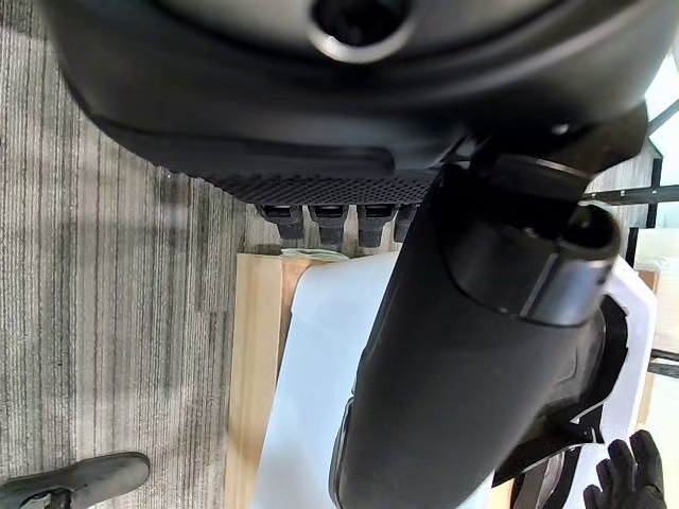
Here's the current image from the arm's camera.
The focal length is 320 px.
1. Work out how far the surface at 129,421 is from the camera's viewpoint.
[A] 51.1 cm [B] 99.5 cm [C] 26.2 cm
A
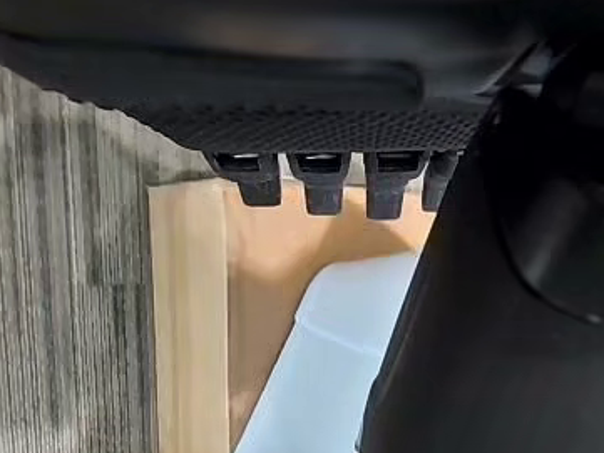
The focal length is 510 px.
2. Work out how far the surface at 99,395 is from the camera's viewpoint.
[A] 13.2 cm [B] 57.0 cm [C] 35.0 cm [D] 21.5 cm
B
